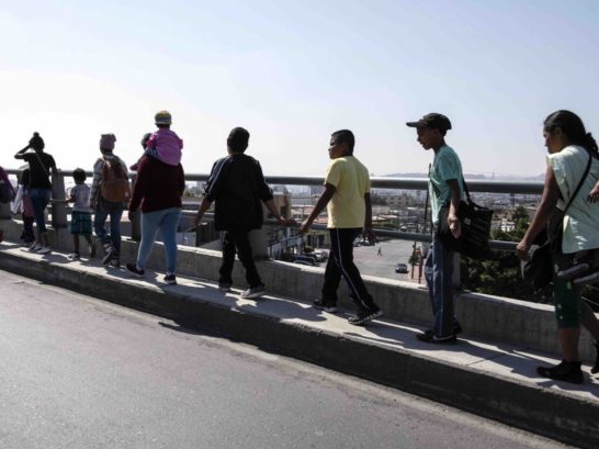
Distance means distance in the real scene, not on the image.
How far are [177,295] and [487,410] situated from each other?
11.9 feet

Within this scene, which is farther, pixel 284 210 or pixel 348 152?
pixel 284 210

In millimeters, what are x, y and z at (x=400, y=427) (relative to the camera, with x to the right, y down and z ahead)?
(624, 1248, 4090)

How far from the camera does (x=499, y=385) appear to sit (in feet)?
13.9

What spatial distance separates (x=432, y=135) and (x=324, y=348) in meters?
1.89

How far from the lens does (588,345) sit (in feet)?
15.5

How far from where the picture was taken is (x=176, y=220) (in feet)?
25.8

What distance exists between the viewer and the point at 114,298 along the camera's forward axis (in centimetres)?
772

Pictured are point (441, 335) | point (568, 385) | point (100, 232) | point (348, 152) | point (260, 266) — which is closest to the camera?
point (568, 385)

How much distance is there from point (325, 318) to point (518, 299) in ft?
5.46

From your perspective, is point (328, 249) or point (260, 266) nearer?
point (328, 249)

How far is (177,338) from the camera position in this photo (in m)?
6.12

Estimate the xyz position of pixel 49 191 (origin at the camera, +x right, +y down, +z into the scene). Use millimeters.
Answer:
(-3824, -504, 10234)

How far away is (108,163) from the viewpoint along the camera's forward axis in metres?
8.71

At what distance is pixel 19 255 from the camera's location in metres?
9.62

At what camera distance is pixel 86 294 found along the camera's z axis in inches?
320

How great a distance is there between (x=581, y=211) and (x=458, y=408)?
151cm

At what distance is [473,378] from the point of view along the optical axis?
437 cm

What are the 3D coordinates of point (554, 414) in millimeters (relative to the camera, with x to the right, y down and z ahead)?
(1525, 1135, 3978)

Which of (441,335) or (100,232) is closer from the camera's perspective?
(441,335)

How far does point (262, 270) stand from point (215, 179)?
115 centimetres

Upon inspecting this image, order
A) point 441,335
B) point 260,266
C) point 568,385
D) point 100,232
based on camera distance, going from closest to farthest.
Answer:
1. point 568,385
2. point 441,335
3. point 260,266
4. point 100,232

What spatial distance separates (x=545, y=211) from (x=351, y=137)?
2287mm
